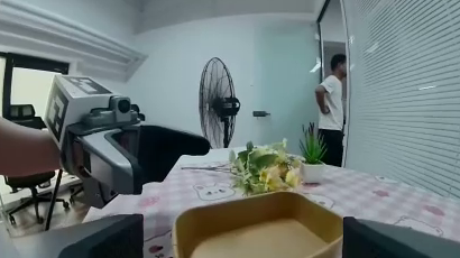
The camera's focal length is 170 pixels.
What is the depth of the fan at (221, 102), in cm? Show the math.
True size ≈ 33.9 cm
Endpoints: (199, 102), (239, 102)
Apparent size = 239 − 199 = 40 px
Distance from the camera = focal length × true size / apparent size = 170 × 33.9 / 40 = 144.1 cm
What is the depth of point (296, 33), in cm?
212.6
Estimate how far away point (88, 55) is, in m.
1.938
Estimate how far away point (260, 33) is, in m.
2.224
